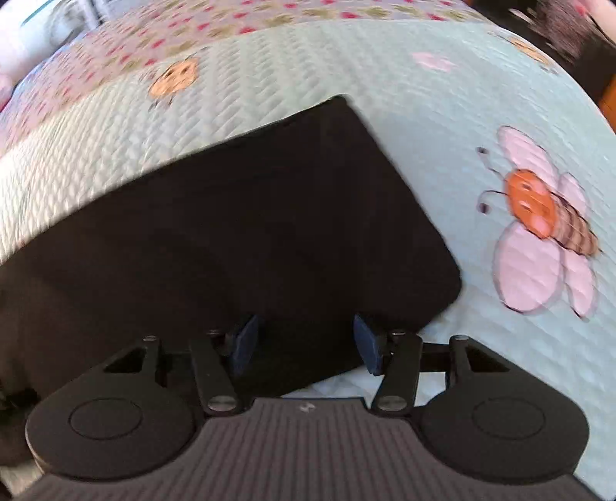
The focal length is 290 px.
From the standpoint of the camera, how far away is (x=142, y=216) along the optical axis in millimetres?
159

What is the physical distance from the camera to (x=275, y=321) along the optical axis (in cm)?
13.8

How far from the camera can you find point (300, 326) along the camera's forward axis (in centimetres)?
13.7

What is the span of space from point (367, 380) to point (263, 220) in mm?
98

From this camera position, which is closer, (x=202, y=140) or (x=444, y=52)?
(x=202, y=140)

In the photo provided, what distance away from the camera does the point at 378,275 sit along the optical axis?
0.144 metres

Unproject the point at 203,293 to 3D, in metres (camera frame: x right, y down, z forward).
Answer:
(-0.055, 0.020, 0.144)

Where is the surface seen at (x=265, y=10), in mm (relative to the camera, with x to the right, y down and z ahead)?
(-79, -434, 371)

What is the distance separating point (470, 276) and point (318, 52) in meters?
0.287

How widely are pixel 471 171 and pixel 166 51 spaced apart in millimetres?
460

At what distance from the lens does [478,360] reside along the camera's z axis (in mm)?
71

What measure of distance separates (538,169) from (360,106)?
17.1 cm

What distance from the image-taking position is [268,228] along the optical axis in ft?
0.499

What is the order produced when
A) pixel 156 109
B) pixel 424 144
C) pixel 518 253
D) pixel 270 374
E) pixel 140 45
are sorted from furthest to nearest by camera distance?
pixel 140 45, pixel 156 109, pixel 424 144, pixel 518 253, pixel 270 374

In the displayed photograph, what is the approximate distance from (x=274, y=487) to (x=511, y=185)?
239mm

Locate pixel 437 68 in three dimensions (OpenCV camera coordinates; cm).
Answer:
(14.5, -21.2, 25.4)

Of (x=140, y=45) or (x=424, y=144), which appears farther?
(x=140, y=45)

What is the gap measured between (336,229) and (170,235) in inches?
3.72

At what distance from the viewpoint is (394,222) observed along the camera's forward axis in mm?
152

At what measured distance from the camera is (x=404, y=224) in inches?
5.94

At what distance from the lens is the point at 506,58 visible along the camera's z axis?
273mm

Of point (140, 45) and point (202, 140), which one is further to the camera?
point (140, 45)

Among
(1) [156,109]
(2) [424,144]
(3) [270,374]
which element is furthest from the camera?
(1) [156,109]
